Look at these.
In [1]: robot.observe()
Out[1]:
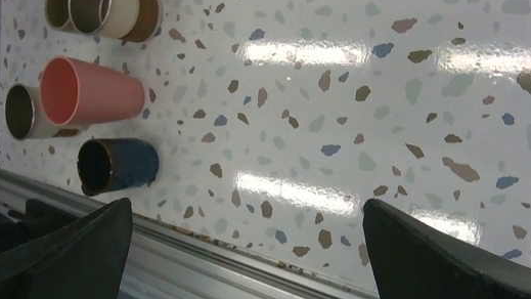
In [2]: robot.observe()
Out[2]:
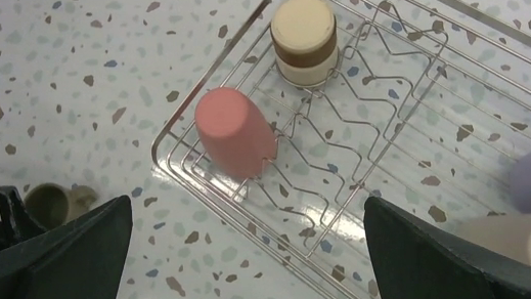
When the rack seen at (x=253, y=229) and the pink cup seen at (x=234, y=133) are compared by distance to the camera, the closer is the pink cup.
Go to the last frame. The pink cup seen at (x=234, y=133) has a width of 6.7 cm.
